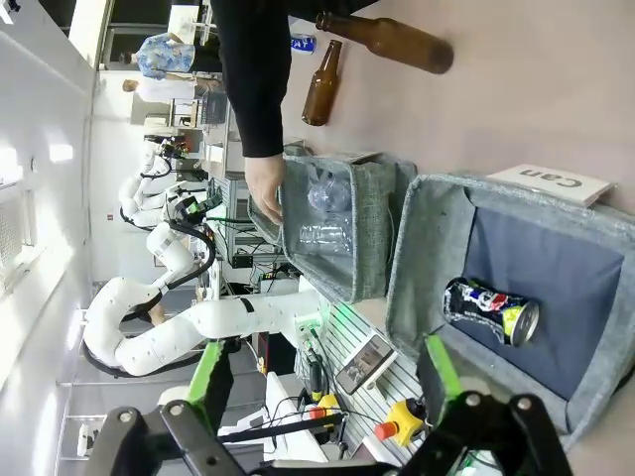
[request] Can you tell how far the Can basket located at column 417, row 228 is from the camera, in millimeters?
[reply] 427
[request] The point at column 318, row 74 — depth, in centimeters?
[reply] 70.5
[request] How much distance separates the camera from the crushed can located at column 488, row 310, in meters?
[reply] 0.346
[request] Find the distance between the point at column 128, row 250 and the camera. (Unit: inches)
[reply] 223.1
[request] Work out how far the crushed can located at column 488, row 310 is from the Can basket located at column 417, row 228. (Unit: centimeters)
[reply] 13.4
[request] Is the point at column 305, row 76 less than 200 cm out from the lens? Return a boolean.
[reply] True
